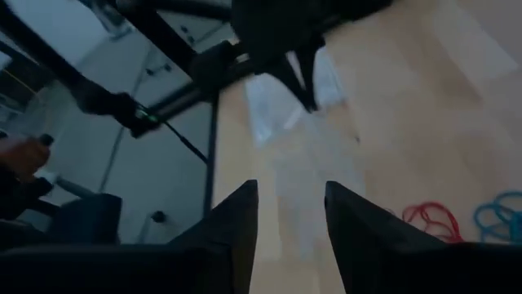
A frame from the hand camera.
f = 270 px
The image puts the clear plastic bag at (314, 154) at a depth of 36.0 centimeters.
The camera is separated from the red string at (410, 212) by 26.3 centimeters.
